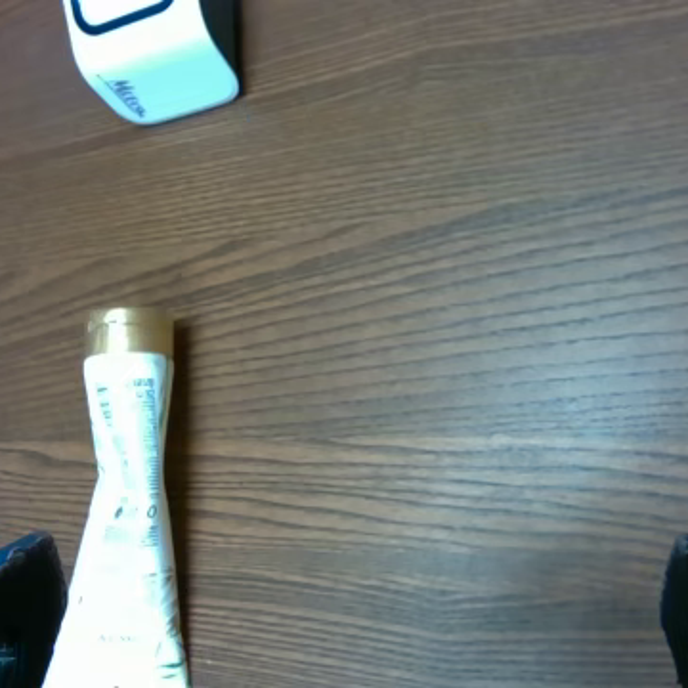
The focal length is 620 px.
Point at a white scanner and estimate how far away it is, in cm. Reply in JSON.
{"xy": [155, 46], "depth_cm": 35.3}
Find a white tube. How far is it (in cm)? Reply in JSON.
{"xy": [121, 631], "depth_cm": 30.9}
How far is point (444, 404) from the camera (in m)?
0.313
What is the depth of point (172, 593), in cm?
31.7
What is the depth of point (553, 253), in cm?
31.0
